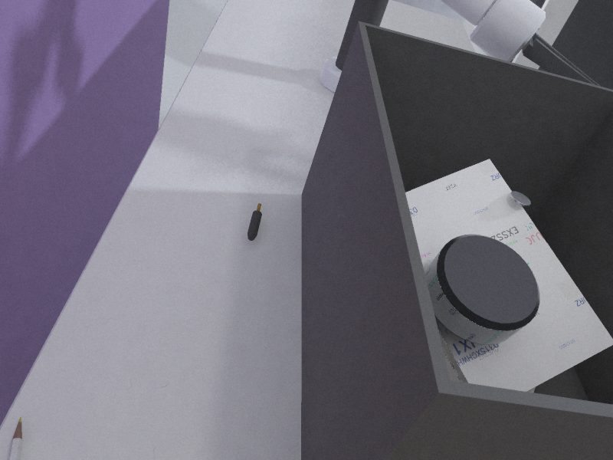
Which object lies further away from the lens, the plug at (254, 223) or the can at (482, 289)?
The plug.
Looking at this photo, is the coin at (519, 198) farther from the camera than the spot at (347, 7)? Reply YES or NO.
NO.
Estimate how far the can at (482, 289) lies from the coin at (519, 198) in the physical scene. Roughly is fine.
5 inches.
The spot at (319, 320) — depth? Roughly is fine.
17 inches.
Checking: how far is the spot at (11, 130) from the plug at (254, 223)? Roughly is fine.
15 inches.
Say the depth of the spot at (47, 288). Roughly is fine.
38 inches.
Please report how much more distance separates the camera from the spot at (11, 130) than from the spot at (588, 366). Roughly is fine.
6 inches.
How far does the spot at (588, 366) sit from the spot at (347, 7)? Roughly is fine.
38 inches.
